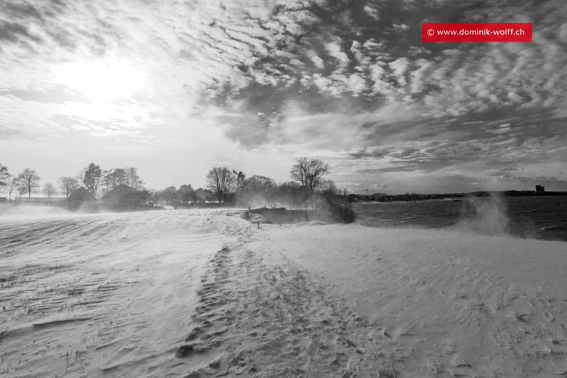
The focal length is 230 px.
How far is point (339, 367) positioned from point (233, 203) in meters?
62.8

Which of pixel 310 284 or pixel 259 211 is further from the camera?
pixel 259 211

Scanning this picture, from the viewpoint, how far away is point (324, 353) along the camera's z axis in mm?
5031

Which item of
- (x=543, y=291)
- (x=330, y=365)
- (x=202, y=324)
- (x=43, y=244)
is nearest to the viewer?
(x=330, y=365)

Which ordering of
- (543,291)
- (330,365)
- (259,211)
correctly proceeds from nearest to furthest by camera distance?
(330,365), (543,291), (259,211)

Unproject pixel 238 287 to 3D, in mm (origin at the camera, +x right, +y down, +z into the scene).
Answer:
(-1560, 3416, 8156)

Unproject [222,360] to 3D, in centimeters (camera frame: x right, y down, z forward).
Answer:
(-114, 322, 441)

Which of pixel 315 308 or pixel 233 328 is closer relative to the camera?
pixel 233 328

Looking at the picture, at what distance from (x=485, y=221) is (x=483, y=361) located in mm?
35383

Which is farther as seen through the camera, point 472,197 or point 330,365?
point 472,197

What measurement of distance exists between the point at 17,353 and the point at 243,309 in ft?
14.3

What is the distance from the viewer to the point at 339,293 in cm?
846

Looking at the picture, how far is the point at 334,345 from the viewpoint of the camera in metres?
5.34

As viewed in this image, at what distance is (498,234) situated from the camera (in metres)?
25.8

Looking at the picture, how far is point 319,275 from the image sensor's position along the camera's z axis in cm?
1031

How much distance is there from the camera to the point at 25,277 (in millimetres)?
8742

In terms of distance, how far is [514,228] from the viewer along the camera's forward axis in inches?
1211

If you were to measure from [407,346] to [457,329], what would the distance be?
2058 mm

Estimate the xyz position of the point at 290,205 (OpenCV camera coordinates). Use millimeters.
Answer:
(1594, 3866, 56188)

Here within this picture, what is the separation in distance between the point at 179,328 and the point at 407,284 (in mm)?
8350

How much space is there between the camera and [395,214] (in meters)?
58.1

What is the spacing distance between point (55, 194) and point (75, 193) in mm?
49172

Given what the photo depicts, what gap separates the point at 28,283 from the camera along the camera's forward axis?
797cm
